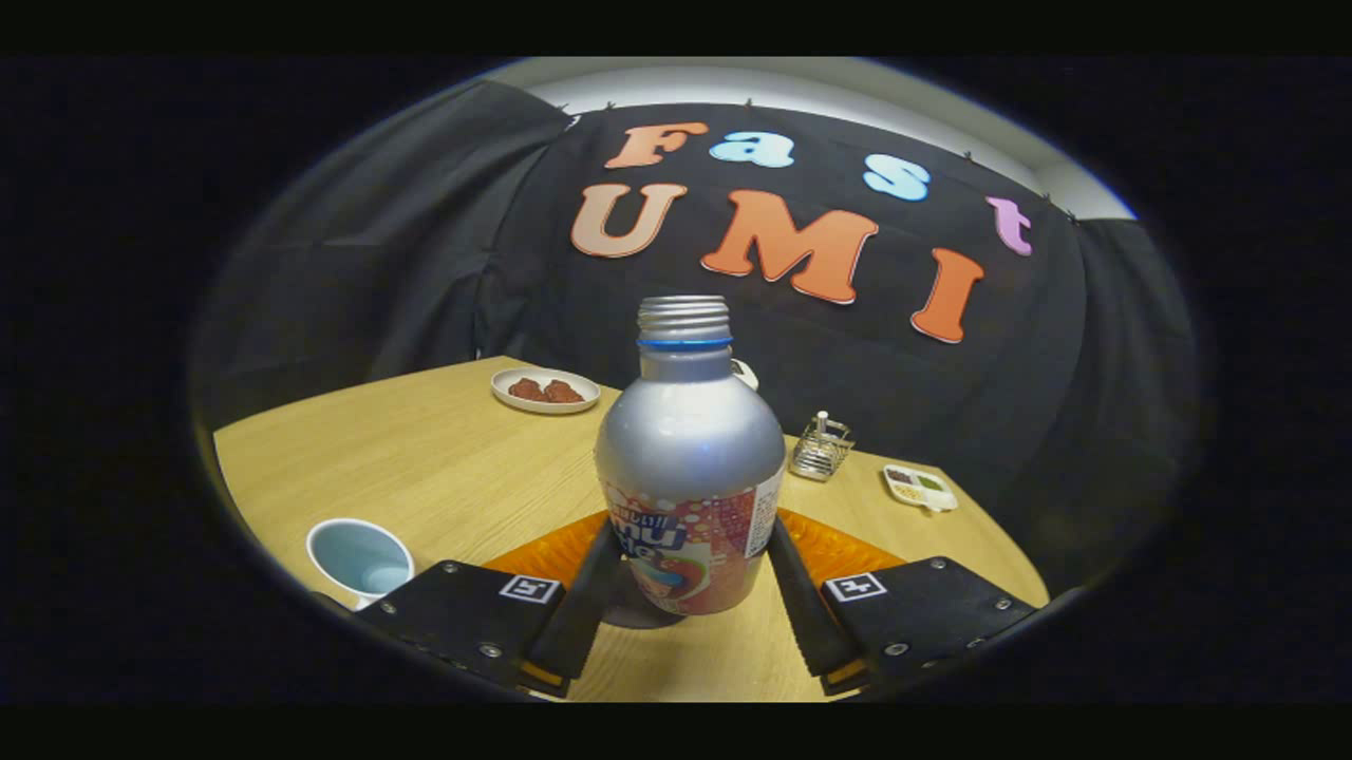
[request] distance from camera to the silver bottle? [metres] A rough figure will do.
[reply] ~0.10m
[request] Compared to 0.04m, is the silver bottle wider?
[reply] yes
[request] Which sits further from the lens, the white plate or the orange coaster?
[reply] the white plate
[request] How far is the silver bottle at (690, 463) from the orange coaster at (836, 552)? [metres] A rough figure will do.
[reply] ~0.07m
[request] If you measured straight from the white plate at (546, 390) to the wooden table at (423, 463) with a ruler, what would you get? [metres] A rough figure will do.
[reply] ~0.37m
